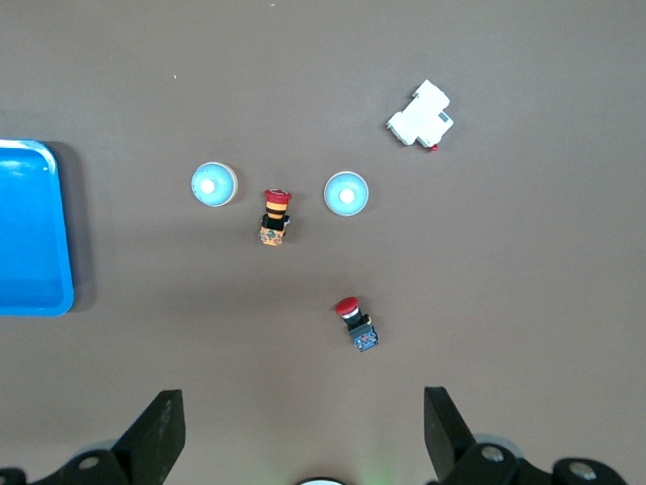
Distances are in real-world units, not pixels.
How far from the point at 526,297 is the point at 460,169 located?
0.223 m

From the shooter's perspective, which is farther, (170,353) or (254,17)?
(170,353)

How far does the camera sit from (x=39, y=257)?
64.2 cm

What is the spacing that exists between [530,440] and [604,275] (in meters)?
0.298

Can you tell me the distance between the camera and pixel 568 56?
546 mm

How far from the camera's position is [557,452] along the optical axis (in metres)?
0.668

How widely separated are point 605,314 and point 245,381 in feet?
1.899

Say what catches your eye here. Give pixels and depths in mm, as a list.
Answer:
- small red-capped button [273,218]: 588 mm
- tray [27,229]: 633 mm

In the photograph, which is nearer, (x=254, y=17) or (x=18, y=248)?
(x=254, y=17)

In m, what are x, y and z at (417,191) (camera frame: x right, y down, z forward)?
(0.138, -0.074, 0.595)

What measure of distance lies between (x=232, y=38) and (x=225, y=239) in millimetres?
284

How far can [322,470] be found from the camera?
0.698 meters

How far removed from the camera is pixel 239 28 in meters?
0.562

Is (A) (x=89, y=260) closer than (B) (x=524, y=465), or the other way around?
(B) (x=524, y=465)

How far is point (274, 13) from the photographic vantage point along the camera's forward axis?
0.556 meters

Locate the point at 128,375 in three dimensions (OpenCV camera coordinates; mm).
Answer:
(-324, 222, 680)

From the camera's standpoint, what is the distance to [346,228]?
61.1cm

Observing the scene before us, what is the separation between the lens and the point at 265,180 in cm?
60.3
